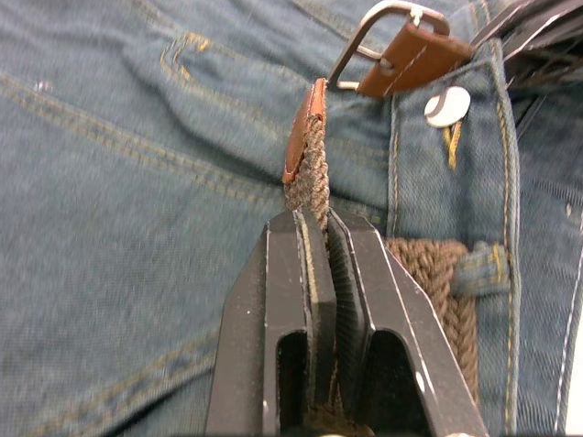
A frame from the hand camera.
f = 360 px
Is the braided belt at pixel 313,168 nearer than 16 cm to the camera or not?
yes

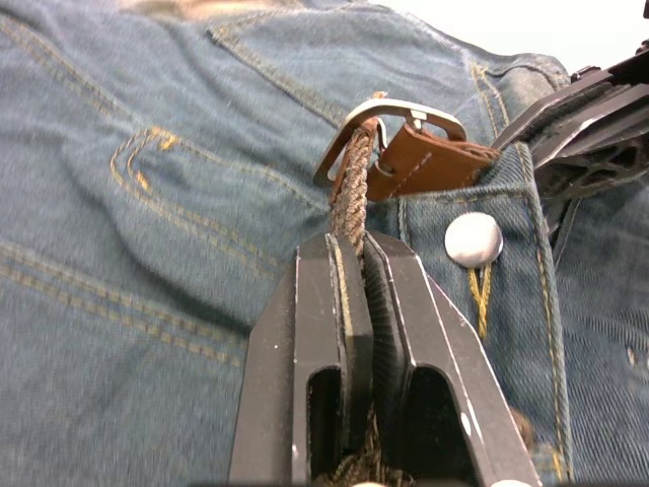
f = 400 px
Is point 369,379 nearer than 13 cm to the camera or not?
yes

